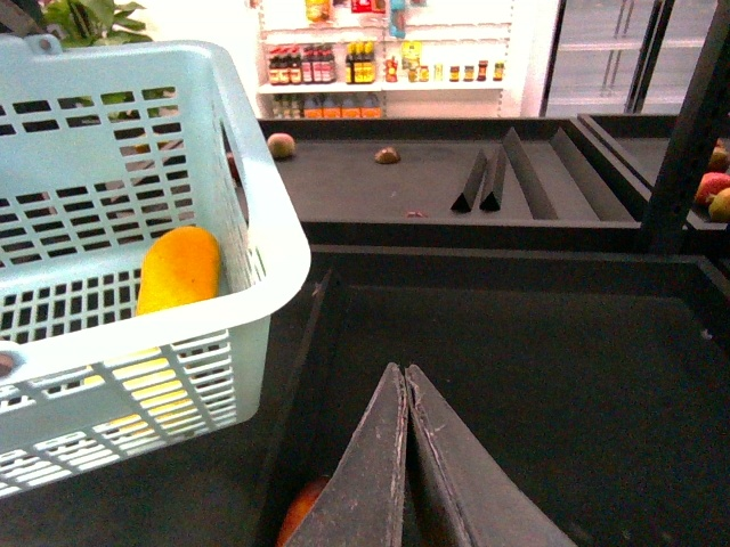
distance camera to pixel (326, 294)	74.5 cm
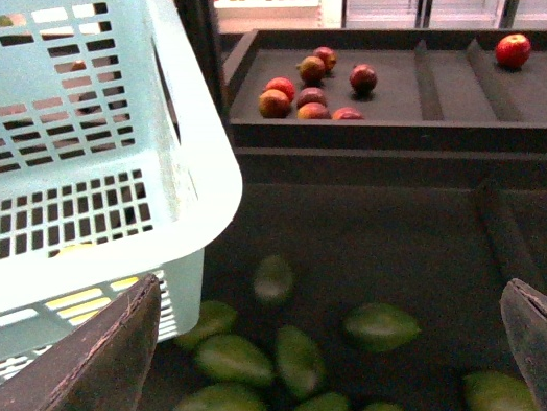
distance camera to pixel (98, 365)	7.6 cm
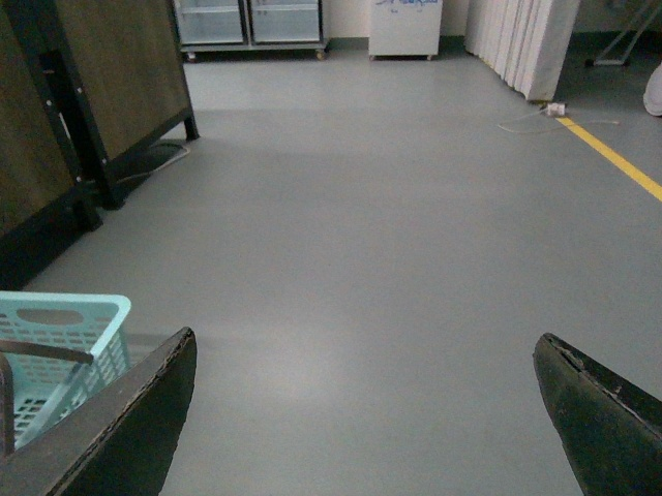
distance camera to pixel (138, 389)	7.5 cm
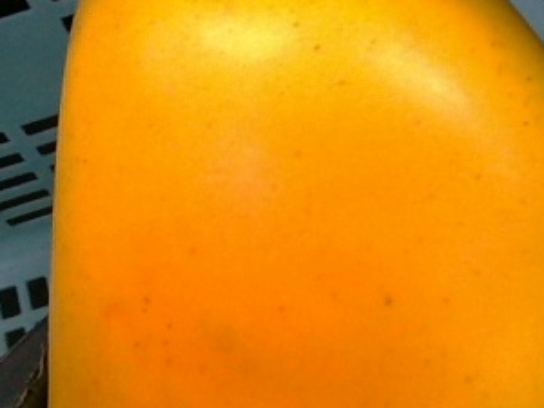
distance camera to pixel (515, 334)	6.5 cm
